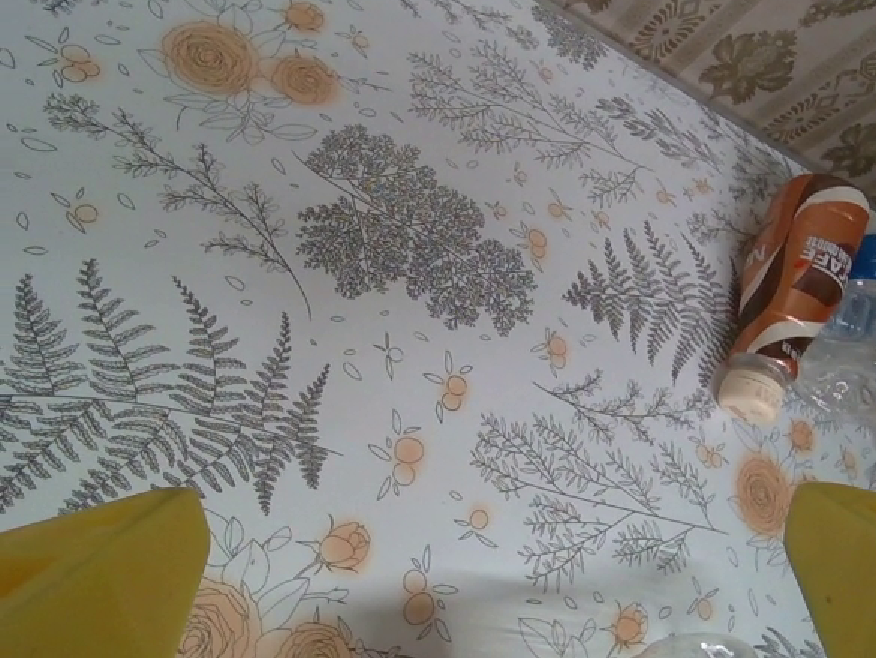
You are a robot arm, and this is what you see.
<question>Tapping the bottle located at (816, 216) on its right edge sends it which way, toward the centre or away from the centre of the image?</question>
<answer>Toward the centre</answer>
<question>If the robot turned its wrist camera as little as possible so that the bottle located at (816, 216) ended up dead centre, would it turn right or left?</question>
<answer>Right</answer>
